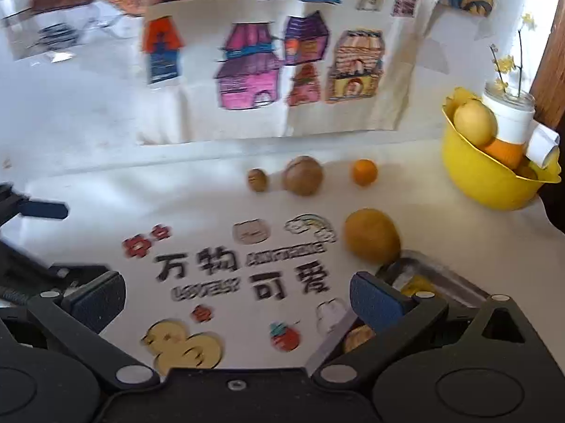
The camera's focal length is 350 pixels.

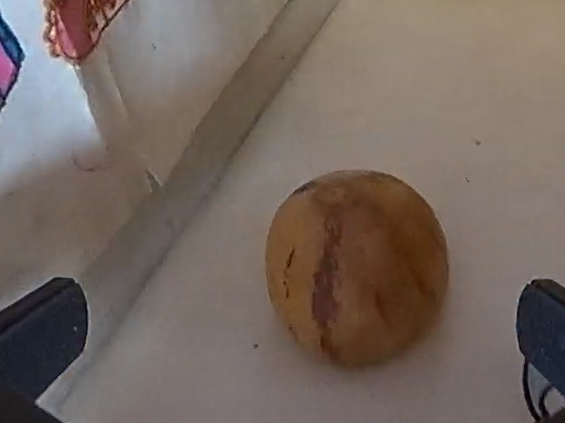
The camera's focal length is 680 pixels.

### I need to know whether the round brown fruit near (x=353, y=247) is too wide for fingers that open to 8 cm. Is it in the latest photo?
Nope

